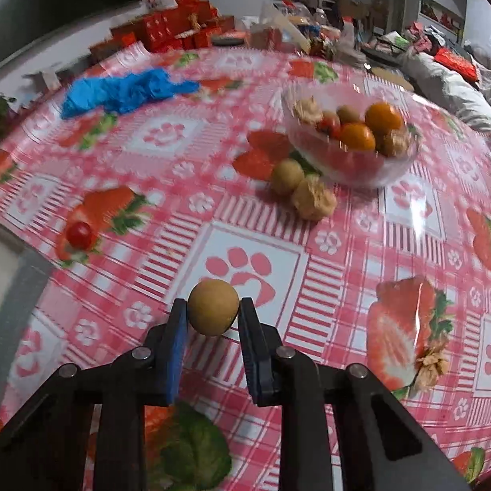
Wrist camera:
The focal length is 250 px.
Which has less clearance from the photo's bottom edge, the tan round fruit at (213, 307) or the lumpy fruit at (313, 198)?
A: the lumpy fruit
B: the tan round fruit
B
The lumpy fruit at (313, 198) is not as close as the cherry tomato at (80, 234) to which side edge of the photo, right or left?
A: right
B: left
B
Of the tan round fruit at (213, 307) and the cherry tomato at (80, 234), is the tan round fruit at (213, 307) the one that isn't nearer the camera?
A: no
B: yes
A
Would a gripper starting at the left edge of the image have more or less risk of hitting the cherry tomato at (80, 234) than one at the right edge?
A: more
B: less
A
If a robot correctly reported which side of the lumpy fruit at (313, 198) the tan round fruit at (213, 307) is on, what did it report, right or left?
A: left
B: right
A
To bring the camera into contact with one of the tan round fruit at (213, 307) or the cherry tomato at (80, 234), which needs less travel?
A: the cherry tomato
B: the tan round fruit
B
